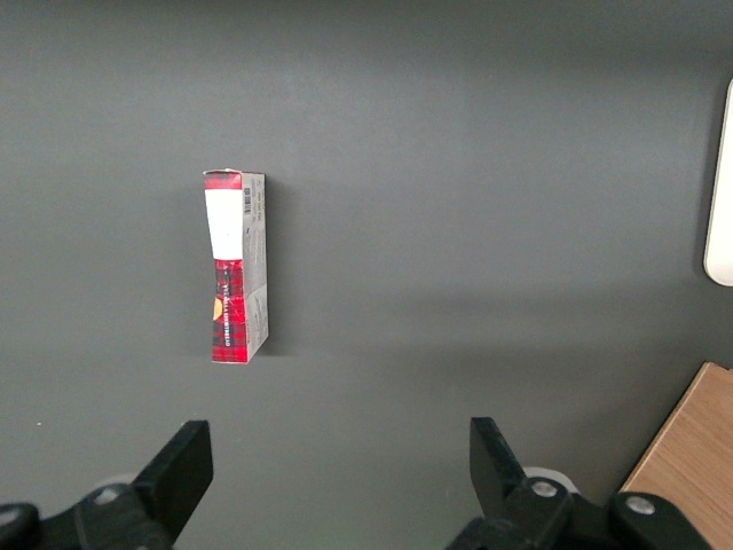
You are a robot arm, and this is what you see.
how far between point x=67, y=102 and the red box at x=234, y=265
Roughly is fine. Don't use digits. twenty-nine centimetres
Give me the depth of the red box at x=234, y=265. Roughly is fine. Don't use digits. forty-five centimetres
How far from the camera would you say point x=693, y=173 is? Roughly is fine. Don't use digits. fifty-three centimetres
